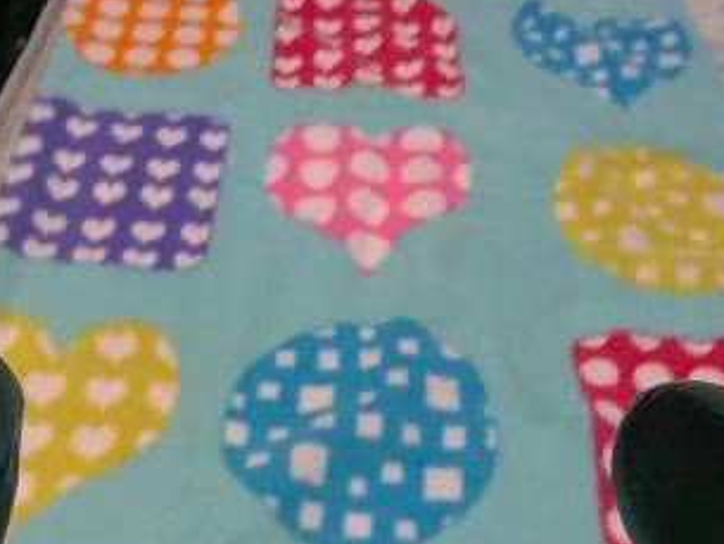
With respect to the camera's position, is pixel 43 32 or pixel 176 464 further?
pixel 43 32

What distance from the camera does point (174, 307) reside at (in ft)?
1.658

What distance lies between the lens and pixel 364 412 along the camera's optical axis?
465mm

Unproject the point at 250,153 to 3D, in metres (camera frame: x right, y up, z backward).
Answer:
(-0.071, 0.074, -0.606)

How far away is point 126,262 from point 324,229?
11.5 centimetres

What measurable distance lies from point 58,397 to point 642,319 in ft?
1.019

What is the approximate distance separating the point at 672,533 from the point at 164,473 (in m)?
0.363

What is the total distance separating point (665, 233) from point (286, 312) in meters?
0.235

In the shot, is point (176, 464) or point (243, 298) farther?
point (243, 298)

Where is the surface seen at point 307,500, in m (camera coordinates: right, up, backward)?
(-0.025, -0.103, -0.427)

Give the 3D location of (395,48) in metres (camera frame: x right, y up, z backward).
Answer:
(0.022, 0.157, -0.702)

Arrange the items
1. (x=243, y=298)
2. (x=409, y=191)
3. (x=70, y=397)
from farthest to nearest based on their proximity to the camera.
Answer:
(x=409, y=191), (x=243, y=298), (x=70, y=397)

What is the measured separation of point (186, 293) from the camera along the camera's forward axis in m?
0.514

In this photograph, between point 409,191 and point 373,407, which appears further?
point 409,191

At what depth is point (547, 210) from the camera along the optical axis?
0.591 metres

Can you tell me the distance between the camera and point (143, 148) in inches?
23.50

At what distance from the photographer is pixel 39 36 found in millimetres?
674

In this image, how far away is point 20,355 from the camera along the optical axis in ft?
1.546

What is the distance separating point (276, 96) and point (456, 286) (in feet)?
0.664

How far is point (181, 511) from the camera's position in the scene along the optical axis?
0.415m

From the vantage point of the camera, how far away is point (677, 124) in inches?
26.37

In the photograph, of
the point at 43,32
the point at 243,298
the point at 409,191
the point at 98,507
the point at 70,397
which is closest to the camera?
the point at 98,507

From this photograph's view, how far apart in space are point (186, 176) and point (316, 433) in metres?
0.206
